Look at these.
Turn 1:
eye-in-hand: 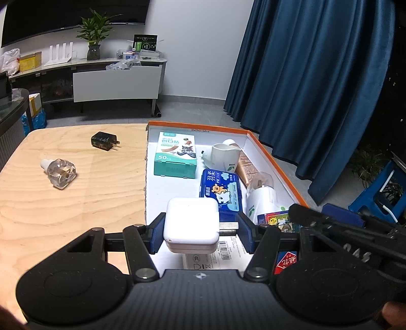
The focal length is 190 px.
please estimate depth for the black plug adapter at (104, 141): Approximately 34 centimetres.
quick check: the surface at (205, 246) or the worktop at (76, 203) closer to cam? It looks like the surface at (205, 246) is nearer.
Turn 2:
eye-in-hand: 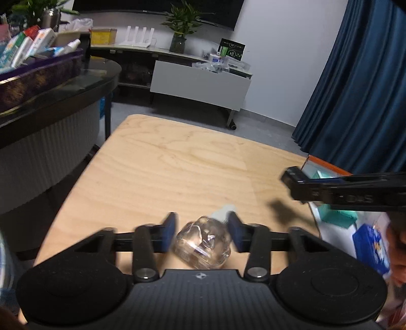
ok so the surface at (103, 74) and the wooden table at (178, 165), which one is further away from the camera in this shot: The surface at (103, 74), I'd say.
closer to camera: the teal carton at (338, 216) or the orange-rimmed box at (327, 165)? Going with the teal carton.
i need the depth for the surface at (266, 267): The depth is 6 centimetres.
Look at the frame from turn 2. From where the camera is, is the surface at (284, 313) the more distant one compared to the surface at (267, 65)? no
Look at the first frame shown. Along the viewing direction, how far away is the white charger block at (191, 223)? Looks like 13 centimetres.
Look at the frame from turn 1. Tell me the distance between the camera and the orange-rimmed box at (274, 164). About 35 centimetres.
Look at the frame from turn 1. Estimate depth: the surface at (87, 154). Looks like 33 centimetres.
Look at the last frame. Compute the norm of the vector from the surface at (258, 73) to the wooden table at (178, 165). Straight line: 158 centimetres.
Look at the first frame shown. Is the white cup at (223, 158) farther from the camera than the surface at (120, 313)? yes
